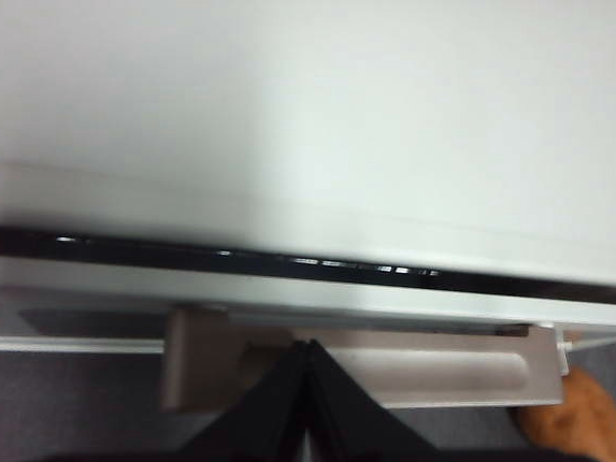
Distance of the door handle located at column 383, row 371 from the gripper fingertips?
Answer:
About 3.3 cm straight-line.
